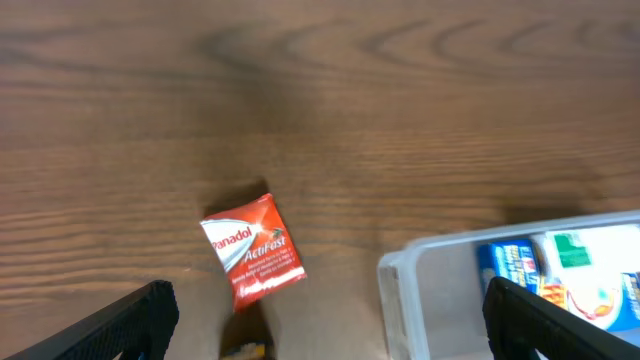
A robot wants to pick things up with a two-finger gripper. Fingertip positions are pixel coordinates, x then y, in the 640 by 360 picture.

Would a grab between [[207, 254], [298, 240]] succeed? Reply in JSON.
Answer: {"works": true}

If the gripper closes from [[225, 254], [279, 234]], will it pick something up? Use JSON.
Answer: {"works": false, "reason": "too_narrow"}

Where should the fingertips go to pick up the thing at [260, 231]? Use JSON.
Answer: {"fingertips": [[212, 268], [296, 231]]}

